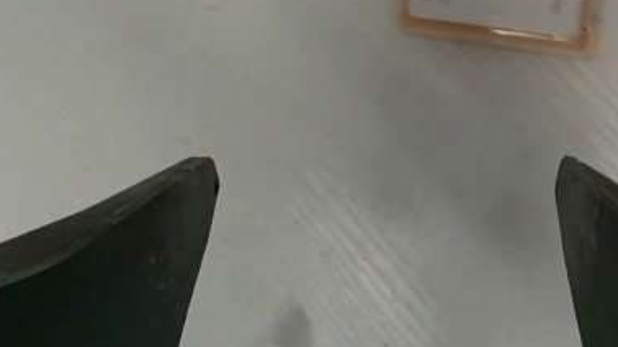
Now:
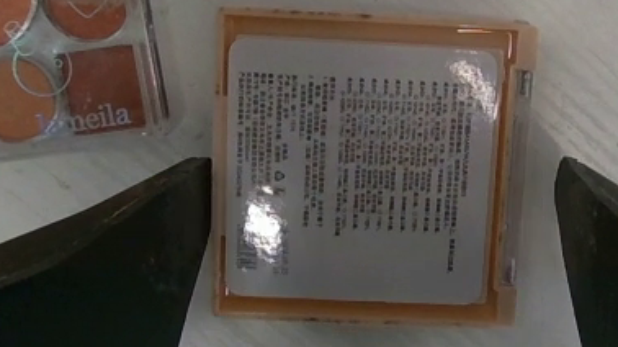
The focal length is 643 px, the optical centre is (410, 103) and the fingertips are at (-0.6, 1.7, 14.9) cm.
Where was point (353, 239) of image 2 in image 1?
out of view
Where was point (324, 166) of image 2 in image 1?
out of view
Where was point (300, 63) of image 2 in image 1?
out of view
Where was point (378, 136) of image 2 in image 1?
out of view
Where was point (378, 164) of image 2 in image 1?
out of view
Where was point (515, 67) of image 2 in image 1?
out of view
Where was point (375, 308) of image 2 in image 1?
[503, 35]
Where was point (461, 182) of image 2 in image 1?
out of view
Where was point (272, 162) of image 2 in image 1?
out of view
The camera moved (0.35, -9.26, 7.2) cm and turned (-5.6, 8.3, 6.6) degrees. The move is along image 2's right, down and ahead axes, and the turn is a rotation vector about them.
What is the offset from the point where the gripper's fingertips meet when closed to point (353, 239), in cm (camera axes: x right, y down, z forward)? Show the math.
Match in image 1: out of view, so can't triangulate
Depth ≈ 14.3 cm
Right of the camera = (x - centre x) · depth / focal length = (353 - 410) · 14.3 / 643 = -1.3 cm
Down from the camera = (y - centre y) · depth / focal length = (239 - 103) · 14.3 / 643 = 3.0 cm
Offset = (right, down, depth) - fingertips = (-1.3, 3.0, 14.3) - (-0.6, 1.7, 14.9) = (-0.7, 1.3, -0.6) cm
Between the fingers? yes
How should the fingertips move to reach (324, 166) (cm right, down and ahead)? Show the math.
Match in image 1: out of view, so can't triangulate
Depth ≈ 14.0 cm
Right of the camera = (x - centre x) · depth / focal length = (324 - 410) · 14.0 / 643 = -1.9 cm
Down from the camera = (y - centre y) · depth / focal length = (166 - 103) · 14.0 / 643 = 1.4 cm
Offset = (right, down, depth) - fingertips = (-1.9, 1.4, 14.0) - (-0.6, 1.7, 14.9) = (-1.3, -0.3, -0.9) cm
Between the fingers? yes
